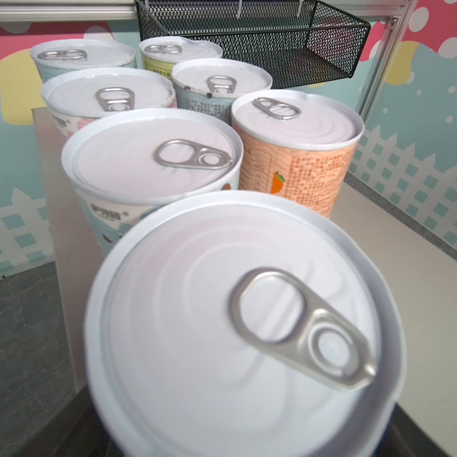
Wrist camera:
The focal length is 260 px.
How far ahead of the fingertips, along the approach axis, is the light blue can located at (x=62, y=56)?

about 17 centimeters

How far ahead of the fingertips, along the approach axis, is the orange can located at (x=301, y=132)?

about 8 centimeters

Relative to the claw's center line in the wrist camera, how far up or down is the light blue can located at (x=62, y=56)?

11 centimeters up

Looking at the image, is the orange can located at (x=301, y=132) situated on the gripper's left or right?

right

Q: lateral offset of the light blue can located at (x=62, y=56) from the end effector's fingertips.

13 centimeters to the left

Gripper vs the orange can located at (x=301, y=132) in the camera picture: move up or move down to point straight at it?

up

